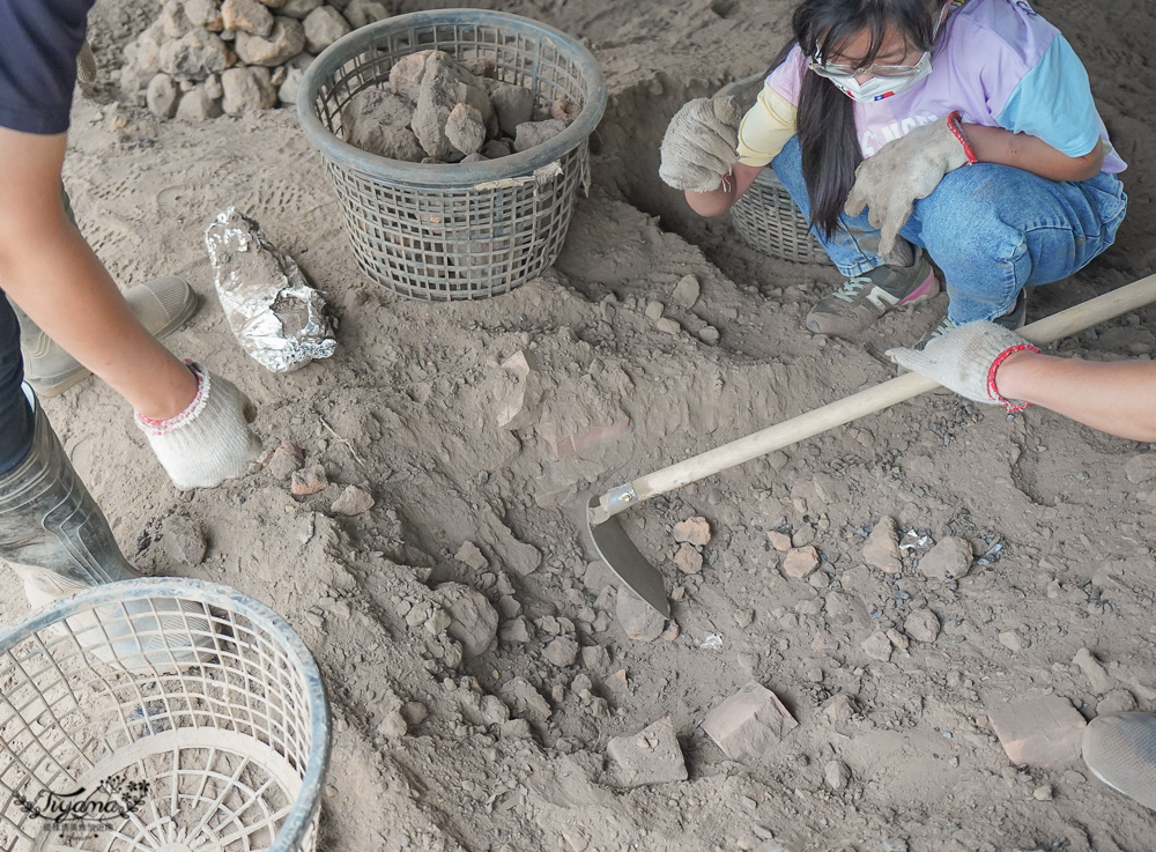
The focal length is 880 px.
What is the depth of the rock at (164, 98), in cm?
313.5
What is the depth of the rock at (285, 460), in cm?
200.2
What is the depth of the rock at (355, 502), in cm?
194.0
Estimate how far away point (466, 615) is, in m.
1.883
